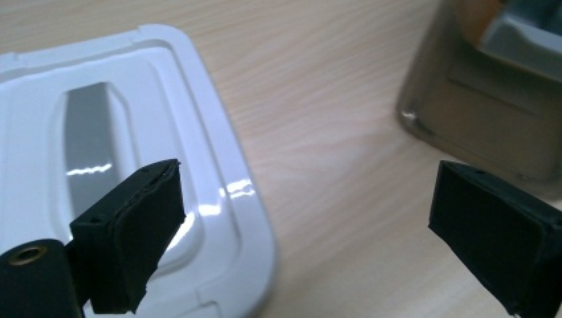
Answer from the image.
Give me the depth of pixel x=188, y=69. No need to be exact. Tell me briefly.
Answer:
About 0.22 metres from the camera.
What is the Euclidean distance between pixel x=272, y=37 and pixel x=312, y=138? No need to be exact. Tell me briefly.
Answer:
Roughly 0.11 metres.
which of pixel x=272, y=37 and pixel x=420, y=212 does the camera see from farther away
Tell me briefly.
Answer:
pixel x=272, y=37
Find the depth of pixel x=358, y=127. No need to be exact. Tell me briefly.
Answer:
Around 0.21 metres.
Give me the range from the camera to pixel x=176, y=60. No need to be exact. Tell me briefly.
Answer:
I'd say 0.23 metres.
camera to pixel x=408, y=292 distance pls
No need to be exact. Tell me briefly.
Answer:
The camera is 0.16 metres from pixel x=408, y=292.
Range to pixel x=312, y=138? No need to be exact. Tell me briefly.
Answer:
0.20 metres, roughly.
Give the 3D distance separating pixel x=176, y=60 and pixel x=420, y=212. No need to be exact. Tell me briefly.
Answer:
Best guess: 0.21 metres.
